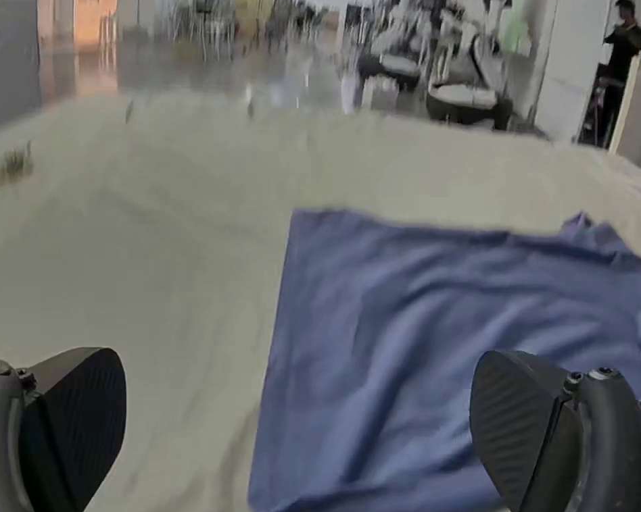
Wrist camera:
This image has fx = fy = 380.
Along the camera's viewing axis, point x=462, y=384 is 0.35 metres out.
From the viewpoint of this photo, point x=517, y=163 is 0.92 metres away.
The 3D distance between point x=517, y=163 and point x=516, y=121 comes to 3.11 metres.
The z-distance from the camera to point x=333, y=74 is 4.45 metres.
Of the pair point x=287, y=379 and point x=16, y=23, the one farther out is point x=16, y=23.
